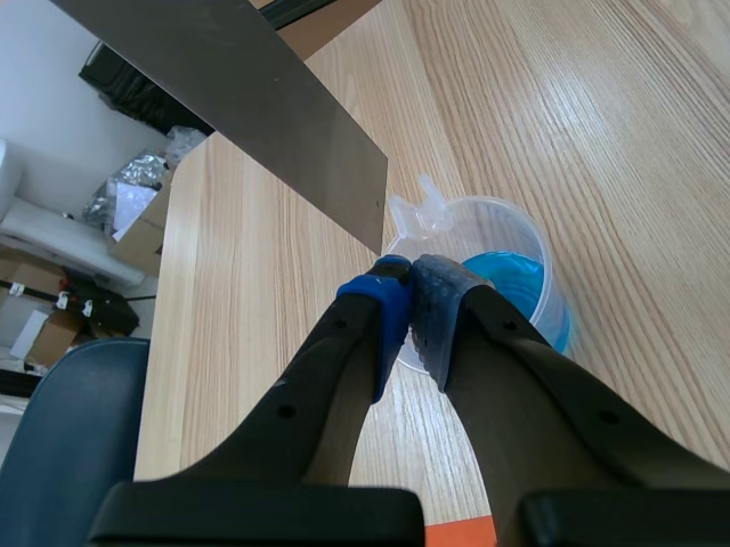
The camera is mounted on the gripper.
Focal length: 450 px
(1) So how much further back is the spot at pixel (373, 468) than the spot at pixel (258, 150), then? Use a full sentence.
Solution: Relative to the camera, the spot at pixel (373, 468) is deeper than the spot at pixel (258, 150) by 7.2 inches.
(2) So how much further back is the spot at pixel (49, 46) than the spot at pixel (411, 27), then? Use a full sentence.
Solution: Relative to the camera, the spot at pixel (49, 46) is deeper than the spot at pixel (411, 27) by 53.9 inches.
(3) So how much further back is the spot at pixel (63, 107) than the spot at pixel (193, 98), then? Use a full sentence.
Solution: Relative to the camera, the spot at pixel (63, 107) is deeper than the spot at pixel (193, 98) by 71.5 inches.
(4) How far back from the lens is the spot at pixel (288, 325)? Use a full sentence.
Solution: The camera sees the spot at pixel (288, 325) at a depth of 15.7 inches.
